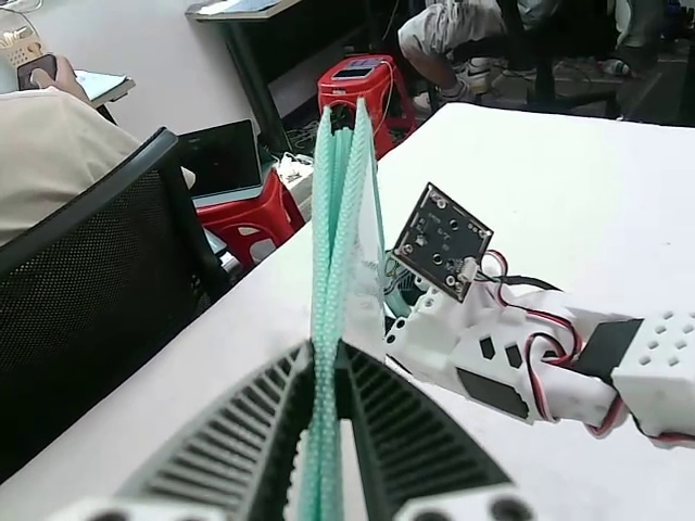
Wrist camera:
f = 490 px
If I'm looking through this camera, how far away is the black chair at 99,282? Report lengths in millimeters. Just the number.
602
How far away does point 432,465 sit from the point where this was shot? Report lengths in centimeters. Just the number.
9.0
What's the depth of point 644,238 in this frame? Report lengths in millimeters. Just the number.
483
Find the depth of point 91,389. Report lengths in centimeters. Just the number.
70.6
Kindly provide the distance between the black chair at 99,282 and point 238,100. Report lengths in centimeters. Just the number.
204.1
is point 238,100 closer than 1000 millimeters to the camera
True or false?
False
